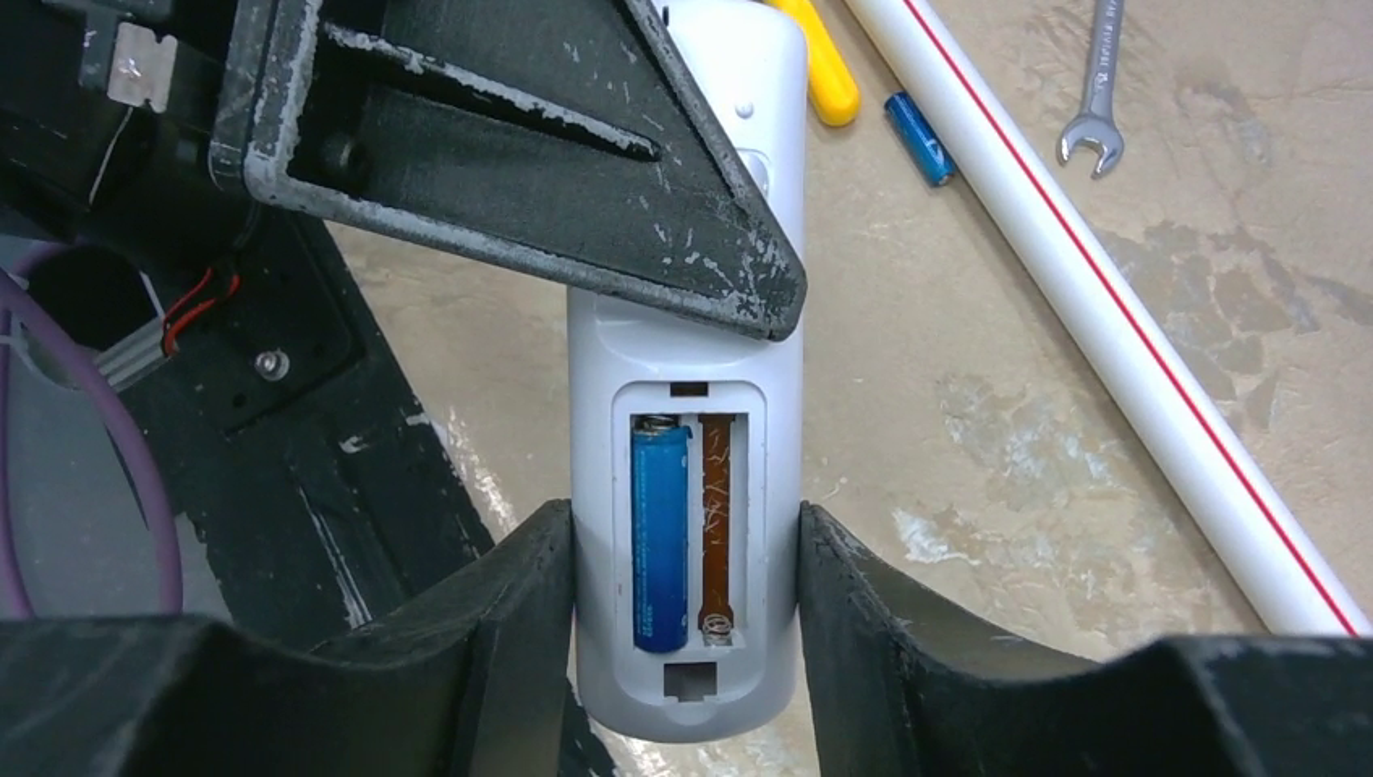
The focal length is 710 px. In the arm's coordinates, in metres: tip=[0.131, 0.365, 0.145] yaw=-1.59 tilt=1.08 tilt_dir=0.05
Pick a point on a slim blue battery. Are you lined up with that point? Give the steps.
Slim blue battery: pixel (659, 441)
Going straight down, the gripper lands at: (690, 522)
Offset right in the image ≈ -0.002 m
Offset up in the image ≈ 0.011 m
Image right, in the arm's axes = (cos(yaw), sin(yaw)) = (cos(-1.59), sin(-1.59)) = (-0.019, -1.000)
Image up, in the arm's axes = (-sin(yaw), cos(yaw)) = (1.000, -0.019)
Move = offset right × image right + offset up × image up = -0.002 × (-0.019, -1.000) + 0.011 × (1.000, -0.019) = (0.011, 0.002) m
Goal = tip + move = (0.131, 0.365) + (0.011, 0.002) = (0.142, 0.367) m
Distance to move = √(0.011² + 0.002²) = 0.011 m
Lined up (within 0.02 m)? 0.011 < 0.02, so yes
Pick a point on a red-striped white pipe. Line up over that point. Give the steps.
Red-striped white pipe: pixel (1289, 583)
Going straight down, the gripper lands at: (690, 522)
Offset right in the image ≈ 0.181 m
Offset up in the image ≈ -0.014 m
Image right, in the arm's axes = (cos(yaw), sin(yaw)) = (cos(-1.59), sin(-1.59)) = (-0.019, -1.000)
Image up, in the arm's axes = (-sin(yaw), cos(yaw)) = (1.000, -0.019)
Move = offset right × image right + offset up × image up = 0.181 × (-0.019, -1.000) + (-0.014) × (1.000, -0.019) = (-0.017, -0.181) m
Goal = tip + move = (0.131, 0.365) + (-0.017, -0.181) = (0.114, 0.184) m
Distance to move = √((-0.017)² + (-0.181)²) = 0.182 m
Lined up already (within 0.02 m)? 0.182 ≥ 0.02, so no
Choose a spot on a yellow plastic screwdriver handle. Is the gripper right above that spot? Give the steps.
Yellow plastic screwdriver handle: pixel (836, 97)
Going straight down, the gripper lands at: (690, 522)
Offset right in the image ≈ 0.047 m
Offset up in the image ≈ 0.180 m
Image right, in the arm's axes = (cos(yaw), sin(yaw)) = (cos(-1.59), sin(-1.59)) = (-0.019, -1.000)
Image up, in the arm's axes = (-sin(yaw), cos(yaw)) = (1.000, -0.019)
Move = offset right × image right + offset up × image up = 0.047 × (-0.019, -1.000) + 0.180 × (1.000, -0.019) = (0.179, -0.050) m
Goal = tip + move = (0.131, 0.365) + (0.179, -0.050) = (0.310, 0.315) m
Distance to move = √(0.179² + (-0.050)²) = 0.186 m
Lined up (within 0.02 m)? 0.186 ≥ 0.02, so no
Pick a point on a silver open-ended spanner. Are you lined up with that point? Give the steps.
Silver open-ended spanner: pixel (1093, 133)
Going straight down, the gripper lands at: (690, 522)
Offset right in the image ≈ 0.151 m
Offset up in the image ≈ 0.165 m
Image right, in the arm's axes = (cos(yaw), sin(yaw)) = (cos(-1.59), sin(-1.59)) = (-0.019, -1.000)
Image up, in the arm's axes = (-sin(yaw), cos(yaw)) = (1.000, -0.019)
Move = offset right × image right + offset up × image up = 0.151 × (-0.019, -1.000) + 0.165 × (1.000, -0.019) = (0.162, -0.154) m
Goal = tip + move = (0.131, 0.365) + (0.162, -0.154) = (0.293, 0.211) m
Distance to move = √(0.162² + (-0.154)²) = 0.224 m
Lined up (within 0.02 m)? 0.224 ≥ 0.02, so no
